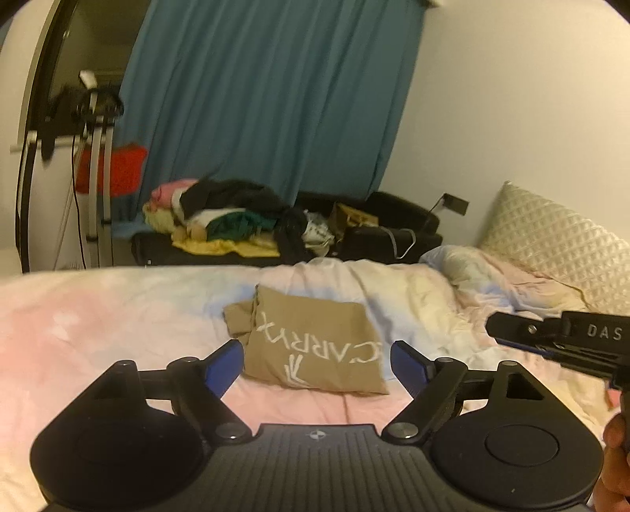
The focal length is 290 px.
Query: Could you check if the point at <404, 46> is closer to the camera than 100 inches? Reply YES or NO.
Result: YES
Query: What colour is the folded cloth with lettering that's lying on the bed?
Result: It's a tan or khaki brown.
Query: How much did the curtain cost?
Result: I can't tell from the photo what the curtain cost.
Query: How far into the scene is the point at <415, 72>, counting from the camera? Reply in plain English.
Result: The point at <415, 72> is at a depth of 65.5 inches.
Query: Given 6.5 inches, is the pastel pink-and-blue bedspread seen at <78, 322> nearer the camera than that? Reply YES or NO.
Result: NO
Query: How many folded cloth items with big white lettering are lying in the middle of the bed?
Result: There is one.
